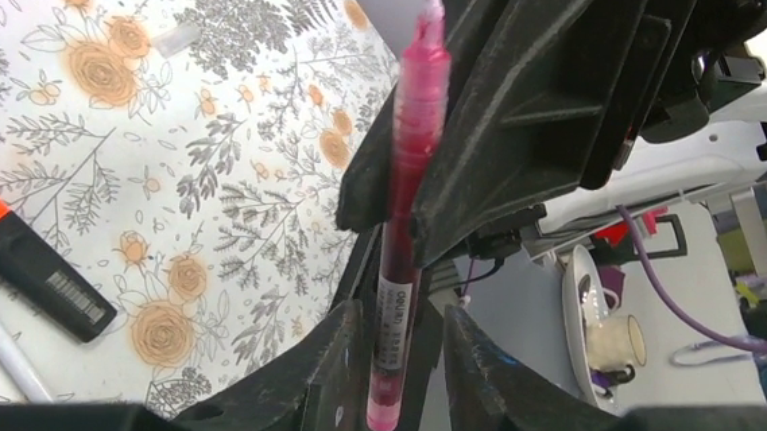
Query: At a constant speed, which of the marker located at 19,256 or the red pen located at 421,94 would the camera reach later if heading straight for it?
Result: the marker
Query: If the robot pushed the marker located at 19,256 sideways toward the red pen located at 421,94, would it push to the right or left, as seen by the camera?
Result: right
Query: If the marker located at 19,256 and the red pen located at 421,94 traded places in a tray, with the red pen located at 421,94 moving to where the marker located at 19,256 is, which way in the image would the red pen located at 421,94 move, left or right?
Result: left
